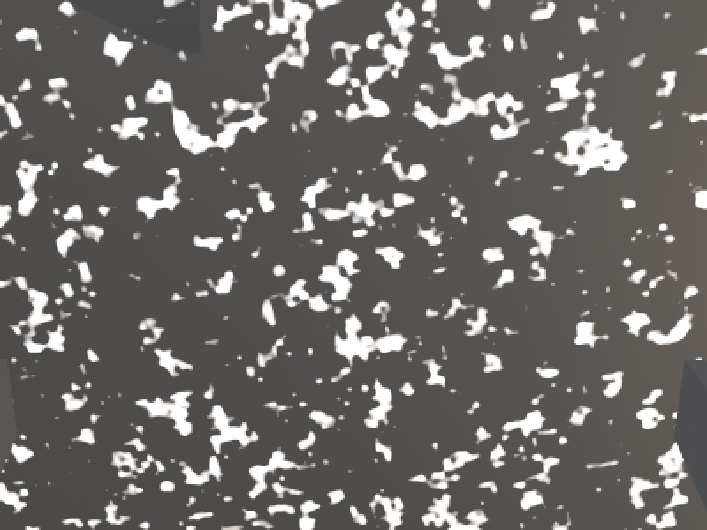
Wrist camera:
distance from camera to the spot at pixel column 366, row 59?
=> 7.0 inches.
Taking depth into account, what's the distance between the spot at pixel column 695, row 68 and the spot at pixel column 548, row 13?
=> ~1.0 inches
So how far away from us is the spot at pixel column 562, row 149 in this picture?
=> Around 7.2 inches.
